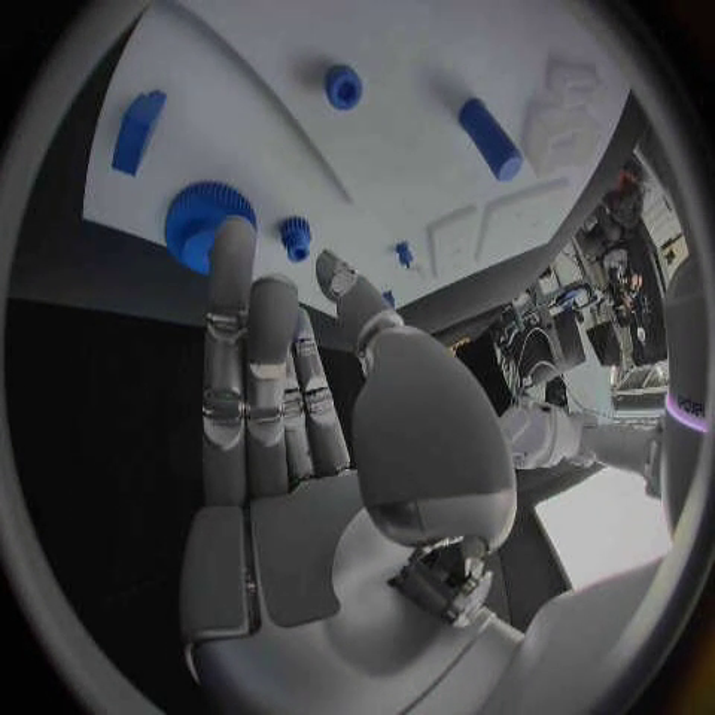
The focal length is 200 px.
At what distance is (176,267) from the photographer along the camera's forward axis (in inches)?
4.88

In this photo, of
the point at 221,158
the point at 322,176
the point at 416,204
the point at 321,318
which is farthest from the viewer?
the point at 321,318

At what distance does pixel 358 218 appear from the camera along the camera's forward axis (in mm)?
142

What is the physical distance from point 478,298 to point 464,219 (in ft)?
1.245

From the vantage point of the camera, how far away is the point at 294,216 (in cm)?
12.4

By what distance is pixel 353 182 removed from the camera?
10.8cm

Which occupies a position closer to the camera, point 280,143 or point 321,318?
point 280,143

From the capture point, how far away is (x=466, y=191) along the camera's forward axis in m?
0.127

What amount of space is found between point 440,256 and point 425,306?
20.7cm

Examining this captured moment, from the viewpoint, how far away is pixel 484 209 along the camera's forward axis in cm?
14.8

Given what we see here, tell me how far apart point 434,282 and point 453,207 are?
0.475ft

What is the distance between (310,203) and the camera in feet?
0.386

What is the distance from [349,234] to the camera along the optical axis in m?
0.158

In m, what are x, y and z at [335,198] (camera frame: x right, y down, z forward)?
(-0.011, -0.086, 0.120)

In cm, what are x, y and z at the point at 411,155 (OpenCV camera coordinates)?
(3.6, -9.6, 9.4)

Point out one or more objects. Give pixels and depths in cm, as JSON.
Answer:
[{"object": "smaller gear", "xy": [297, 233], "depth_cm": 12.3}, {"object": "blue gear", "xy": [207, 222], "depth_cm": 8.6}]

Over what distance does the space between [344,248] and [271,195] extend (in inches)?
3.18

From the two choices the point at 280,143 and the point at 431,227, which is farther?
the point at 431,227
